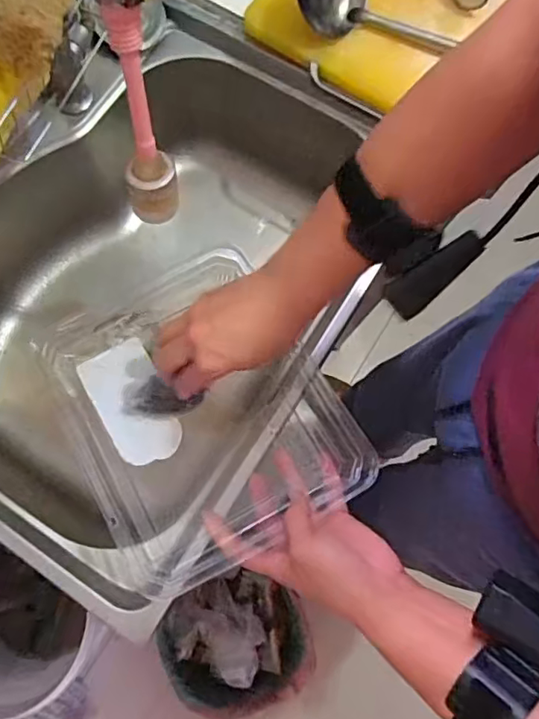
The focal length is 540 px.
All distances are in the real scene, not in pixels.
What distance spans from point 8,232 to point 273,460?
1.456 ft

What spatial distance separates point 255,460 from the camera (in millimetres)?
480

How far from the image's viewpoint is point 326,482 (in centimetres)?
47.5

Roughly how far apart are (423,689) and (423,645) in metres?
0.025

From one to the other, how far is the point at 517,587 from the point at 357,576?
100 millimetres

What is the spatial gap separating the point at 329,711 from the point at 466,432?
1.698 meters

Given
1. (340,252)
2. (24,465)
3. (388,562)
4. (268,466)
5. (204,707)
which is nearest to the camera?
(340,252)

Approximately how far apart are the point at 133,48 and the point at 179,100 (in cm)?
36.2

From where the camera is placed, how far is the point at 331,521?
1.419 feet

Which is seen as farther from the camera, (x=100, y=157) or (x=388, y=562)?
(x=100, y=157)

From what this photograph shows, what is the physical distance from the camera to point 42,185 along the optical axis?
63.0cm

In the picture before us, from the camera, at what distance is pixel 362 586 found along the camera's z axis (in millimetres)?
389

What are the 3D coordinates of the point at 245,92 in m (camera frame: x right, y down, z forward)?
(-0.038, -0.329, 0.649)

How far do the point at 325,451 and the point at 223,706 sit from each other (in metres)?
0.656

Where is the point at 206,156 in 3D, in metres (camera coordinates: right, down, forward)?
(-0.095, -0.281, 0.724)

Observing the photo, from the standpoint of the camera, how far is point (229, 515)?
0.462 metres

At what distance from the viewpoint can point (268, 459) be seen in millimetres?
482

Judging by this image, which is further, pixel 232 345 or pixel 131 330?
pixel 131 330

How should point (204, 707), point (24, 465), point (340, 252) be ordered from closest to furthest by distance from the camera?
point (340, 252)
point (24, 465)
point (204, 707)

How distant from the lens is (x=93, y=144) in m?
0.630

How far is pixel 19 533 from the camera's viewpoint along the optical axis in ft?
1.487

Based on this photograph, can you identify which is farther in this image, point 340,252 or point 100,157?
point 100,157

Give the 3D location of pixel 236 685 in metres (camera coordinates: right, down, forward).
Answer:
(-0.067, 0.535, 0.902)
